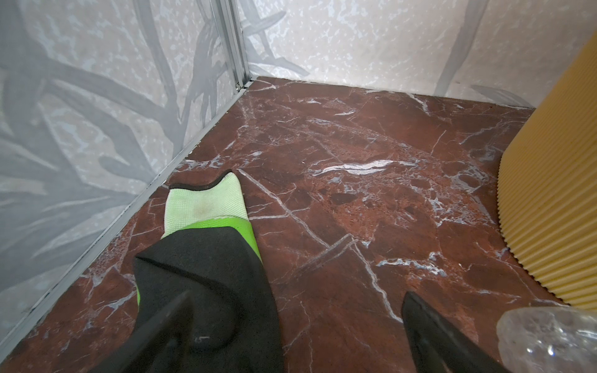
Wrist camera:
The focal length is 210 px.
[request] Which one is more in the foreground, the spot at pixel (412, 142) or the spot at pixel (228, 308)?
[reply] the spot at pixel (228, 308)
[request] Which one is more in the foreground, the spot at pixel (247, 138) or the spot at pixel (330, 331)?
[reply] the spot at pixel (330, 331)
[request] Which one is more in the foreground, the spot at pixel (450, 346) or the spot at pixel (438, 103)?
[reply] the spot at pixel (450, 346)
